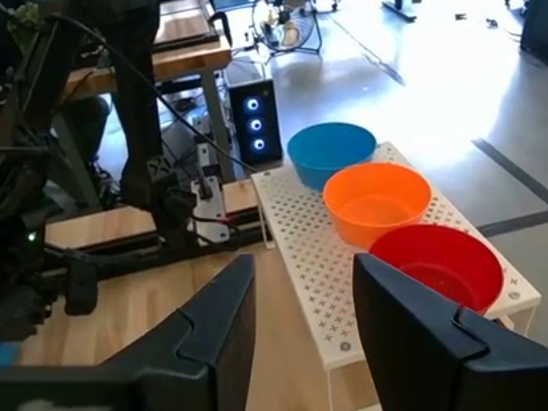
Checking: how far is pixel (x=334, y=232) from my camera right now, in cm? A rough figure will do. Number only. 51
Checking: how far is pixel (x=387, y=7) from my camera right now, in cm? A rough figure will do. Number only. 458
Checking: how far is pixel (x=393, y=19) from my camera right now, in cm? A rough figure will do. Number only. 435
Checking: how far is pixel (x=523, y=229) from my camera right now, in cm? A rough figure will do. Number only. 182
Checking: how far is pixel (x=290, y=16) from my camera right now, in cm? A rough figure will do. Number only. 405
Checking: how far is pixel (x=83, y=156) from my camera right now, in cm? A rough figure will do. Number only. 172
